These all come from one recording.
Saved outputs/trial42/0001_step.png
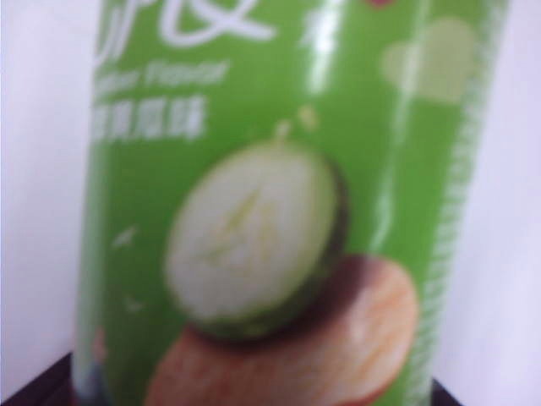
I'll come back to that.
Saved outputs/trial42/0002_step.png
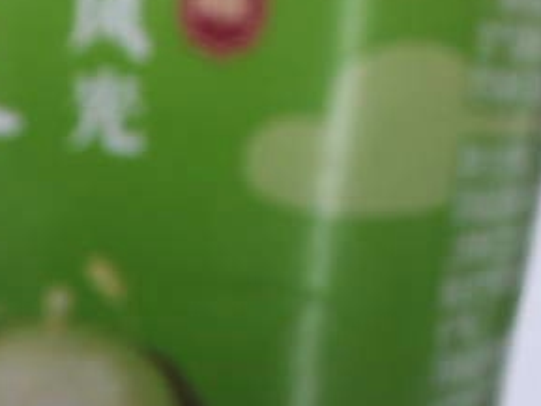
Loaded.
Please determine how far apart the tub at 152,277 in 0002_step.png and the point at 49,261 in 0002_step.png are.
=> 7 mm.
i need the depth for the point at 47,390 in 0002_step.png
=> 53 mm.
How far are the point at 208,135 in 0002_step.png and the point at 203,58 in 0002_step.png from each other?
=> 5 mm.
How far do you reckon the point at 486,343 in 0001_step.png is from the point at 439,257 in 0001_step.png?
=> 36 mm.
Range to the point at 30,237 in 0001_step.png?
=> 108 mm.
